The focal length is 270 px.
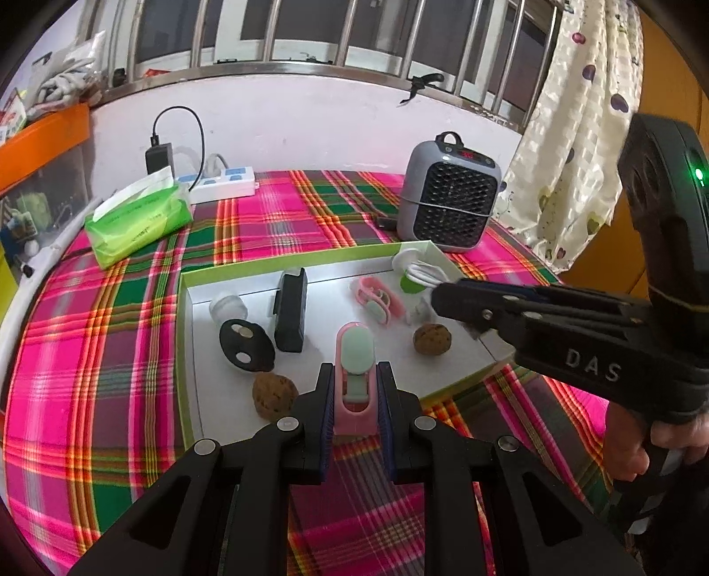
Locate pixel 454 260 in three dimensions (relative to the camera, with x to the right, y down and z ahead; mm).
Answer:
(125, -50, 321)

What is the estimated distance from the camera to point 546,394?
0.199 meters

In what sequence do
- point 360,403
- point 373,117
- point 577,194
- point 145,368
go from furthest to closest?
point 577,194, point 373,117, point 145,368, point 360,403

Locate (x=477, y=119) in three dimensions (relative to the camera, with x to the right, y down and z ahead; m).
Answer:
(0.300, -0.445, 0.509)

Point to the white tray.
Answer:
[313, 283]

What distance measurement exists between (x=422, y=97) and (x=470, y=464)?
628 millimetres

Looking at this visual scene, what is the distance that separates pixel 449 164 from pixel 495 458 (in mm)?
275

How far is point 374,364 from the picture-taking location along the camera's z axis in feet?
0.376

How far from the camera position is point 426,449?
7.0 centimetres

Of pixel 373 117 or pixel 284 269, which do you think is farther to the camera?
pixel 373 117

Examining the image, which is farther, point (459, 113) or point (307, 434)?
point (459, 113)

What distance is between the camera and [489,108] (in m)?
0.553

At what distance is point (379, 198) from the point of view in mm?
432

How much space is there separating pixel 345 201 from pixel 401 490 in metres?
0.377

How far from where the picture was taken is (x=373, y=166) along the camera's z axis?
1.799 feet

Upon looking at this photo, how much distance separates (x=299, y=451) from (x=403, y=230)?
0.930 feet

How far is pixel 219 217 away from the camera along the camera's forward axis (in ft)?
1.035

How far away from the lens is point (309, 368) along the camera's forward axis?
187 millimetres
